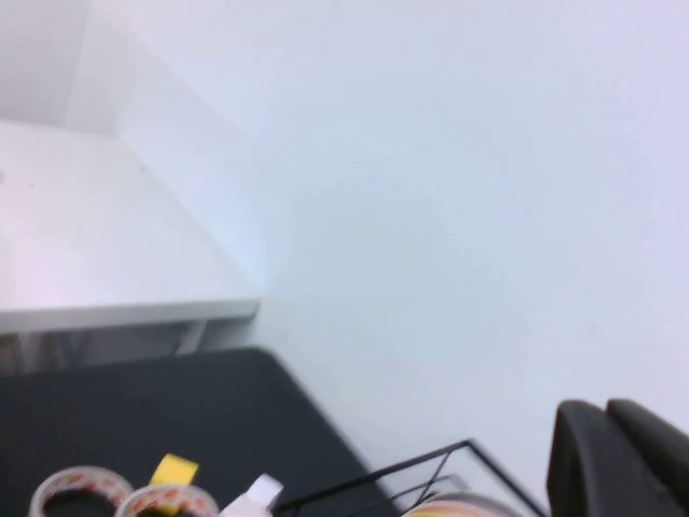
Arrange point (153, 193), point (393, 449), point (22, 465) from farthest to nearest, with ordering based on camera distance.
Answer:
point (153, 193) → point (393, 449) → point (22, 465)

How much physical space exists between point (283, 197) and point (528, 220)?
1.307 feet

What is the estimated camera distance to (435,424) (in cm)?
80.6

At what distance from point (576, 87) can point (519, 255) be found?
0.584 feet

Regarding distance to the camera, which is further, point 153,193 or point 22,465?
point 153,193

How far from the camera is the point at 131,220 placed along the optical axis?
1.11 meters

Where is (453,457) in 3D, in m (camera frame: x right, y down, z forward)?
(0.135, 0.223, 0.793)

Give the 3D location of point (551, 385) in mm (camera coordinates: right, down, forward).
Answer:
(222, 119, 697)

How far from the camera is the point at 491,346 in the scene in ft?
2.43

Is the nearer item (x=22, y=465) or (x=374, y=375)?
(x=22, y=465)

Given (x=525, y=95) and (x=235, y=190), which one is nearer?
(x=525, y=95)

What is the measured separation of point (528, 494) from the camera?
2.383ft

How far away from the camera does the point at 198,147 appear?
112.8 cm

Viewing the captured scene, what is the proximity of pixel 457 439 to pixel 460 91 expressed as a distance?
40.8 cm

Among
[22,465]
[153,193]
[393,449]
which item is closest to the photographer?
[22,465]

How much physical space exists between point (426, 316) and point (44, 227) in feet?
1.93

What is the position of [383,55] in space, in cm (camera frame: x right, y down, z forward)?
(5.1, -27.0, 81.4)

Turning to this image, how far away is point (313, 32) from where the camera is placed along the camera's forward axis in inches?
35.41

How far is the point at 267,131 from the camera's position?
38.97 inches

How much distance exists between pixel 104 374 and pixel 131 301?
185 mm

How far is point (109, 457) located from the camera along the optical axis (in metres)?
0.66

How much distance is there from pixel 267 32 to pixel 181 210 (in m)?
0.39

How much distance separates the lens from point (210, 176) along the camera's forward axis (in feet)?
3.63
